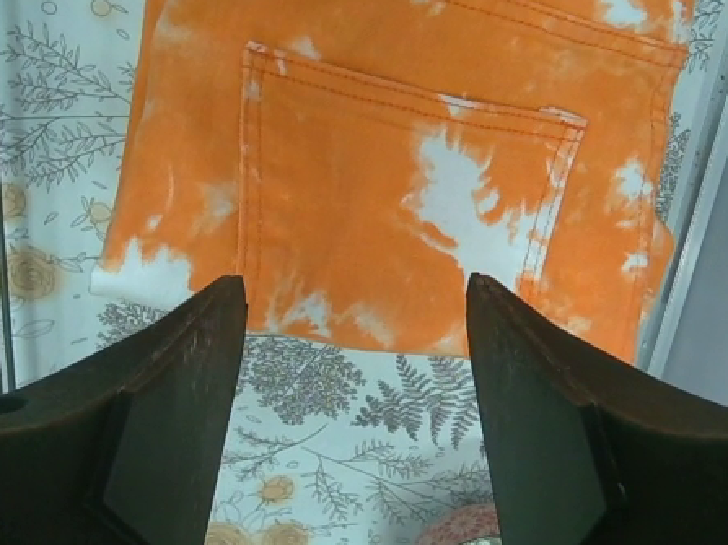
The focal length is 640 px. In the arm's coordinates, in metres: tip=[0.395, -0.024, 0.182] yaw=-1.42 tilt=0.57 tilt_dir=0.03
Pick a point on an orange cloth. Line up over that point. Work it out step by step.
Orange cloth: pixel (411, 52)
Where the gripper would land: (336, 169)
Gap right in the image ≈ 0.032 m
Gap up in the image ≈ 0.045 m
Image right, in the arm's axes = (cos(yaw), sin(yaw)) = (cos(-1.42), sin(-1.42)) = (0.150, -0.989)
Image up, in the arm's axes = (-sin(yaw), cos(yaw)) = (0.989, 0.150)
Move = gap right × image right + gap up × image up = 0.032 × (0.150, -0.989) + 0.045 × (0.989, 0.150) = (0.049, -0.025) m
Goal = tip + move = (0.395, -0.024) + (0.049, -0.025) = (0.444, -0.049) m
Length of the move = √(0.049² + (-0.025)²) = 0.055 m
Lined up before the move (within 0.02 m)? 0.055 ≥ 0.02, so no
